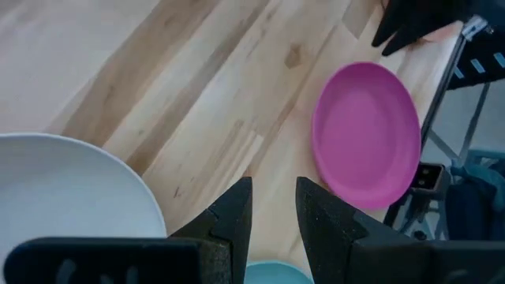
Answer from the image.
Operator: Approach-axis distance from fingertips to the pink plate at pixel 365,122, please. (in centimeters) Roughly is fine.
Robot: 26
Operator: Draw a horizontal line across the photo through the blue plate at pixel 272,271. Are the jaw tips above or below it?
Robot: above
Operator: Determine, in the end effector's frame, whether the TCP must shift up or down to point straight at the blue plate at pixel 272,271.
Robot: down
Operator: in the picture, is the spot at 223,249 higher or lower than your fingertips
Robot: lower
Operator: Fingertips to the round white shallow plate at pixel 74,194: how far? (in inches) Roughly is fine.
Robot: 8
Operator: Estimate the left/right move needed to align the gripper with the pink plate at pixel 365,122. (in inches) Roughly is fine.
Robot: 6 to the right
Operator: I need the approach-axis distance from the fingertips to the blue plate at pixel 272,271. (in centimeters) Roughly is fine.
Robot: 13
